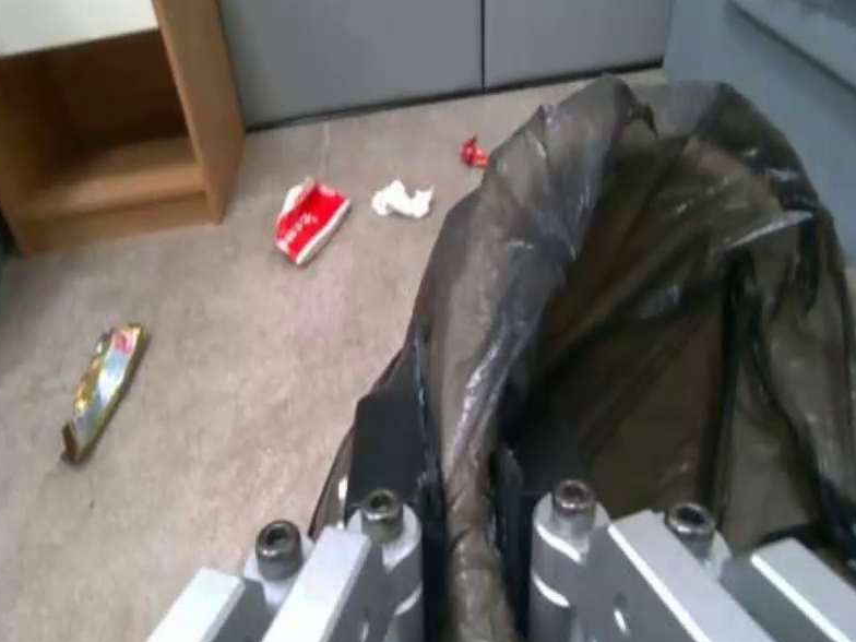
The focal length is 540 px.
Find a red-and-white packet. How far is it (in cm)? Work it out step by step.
Position in the image: (313, 212)
Edges: (284, 252), (327, 187)
Size in pixels = sqrt((327 - 284)^2 + (252 - 187)^2) = 78 px
Actual size ≈ 14.6 cm
Distance from the camera = focal length * actual size / size in pixels = 540 * 14.6 / 78 = 101.1 cm
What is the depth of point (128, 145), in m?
1.15
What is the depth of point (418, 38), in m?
1.20
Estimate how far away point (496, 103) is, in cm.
123.8
